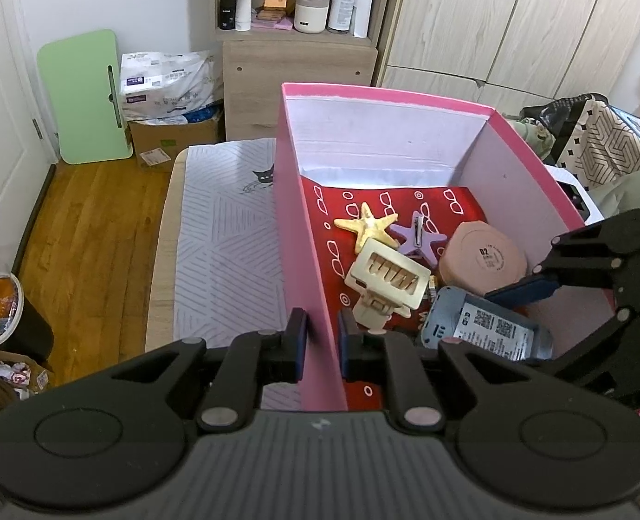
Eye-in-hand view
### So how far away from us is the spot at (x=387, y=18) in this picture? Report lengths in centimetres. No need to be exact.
Around 80 cm

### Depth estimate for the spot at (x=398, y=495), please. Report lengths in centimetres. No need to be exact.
Around 4 cm

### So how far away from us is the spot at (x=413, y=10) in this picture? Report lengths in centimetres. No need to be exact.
Around 74 cm

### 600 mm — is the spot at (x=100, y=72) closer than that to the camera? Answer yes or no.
No

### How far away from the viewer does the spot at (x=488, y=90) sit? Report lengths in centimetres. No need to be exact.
Around 99 cm

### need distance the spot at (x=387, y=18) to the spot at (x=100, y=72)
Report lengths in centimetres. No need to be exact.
Around 105 cm

